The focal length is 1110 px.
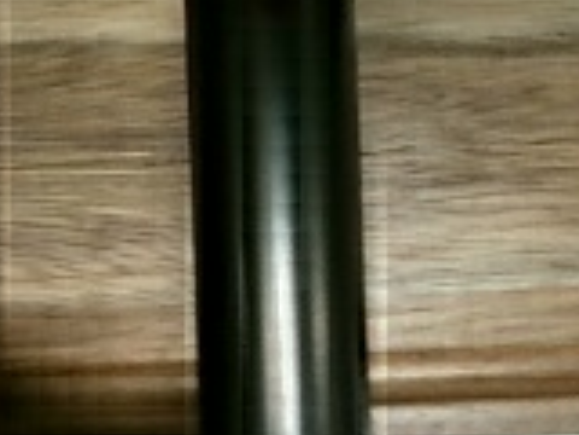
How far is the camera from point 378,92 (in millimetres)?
198

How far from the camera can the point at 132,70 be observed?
0.644 feet

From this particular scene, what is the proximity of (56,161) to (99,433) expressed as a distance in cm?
4.9

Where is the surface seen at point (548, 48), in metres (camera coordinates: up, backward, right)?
(0.030, -0.198, 0.046)

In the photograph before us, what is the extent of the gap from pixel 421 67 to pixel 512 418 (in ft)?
0.215

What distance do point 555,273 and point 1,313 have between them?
0.099 meters

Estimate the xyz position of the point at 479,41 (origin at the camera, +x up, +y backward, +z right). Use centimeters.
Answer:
(3.1, -19.8, 3.4)

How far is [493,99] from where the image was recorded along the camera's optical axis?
7.83 inches

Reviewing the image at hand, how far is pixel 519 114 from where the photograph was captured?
0.653ft

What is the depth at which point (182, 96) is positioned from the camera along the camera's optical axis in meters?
0.197

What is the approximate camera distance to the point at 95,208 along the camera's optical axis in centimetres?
19.8

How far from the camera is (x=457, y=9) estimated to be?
0.197m

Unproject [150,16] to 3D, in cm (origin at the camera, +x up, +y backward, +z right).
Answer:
(3.6, -19.6, -2.5)

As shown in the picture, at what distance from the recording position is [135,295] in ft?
0.657

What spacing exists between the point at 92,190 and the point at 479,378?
7.7 centimetres

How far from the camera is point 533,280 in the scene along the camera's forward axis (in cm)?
20.2

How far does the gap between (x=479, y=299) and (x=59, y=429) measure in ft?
0.259

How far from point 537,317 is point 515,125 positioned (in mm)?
35
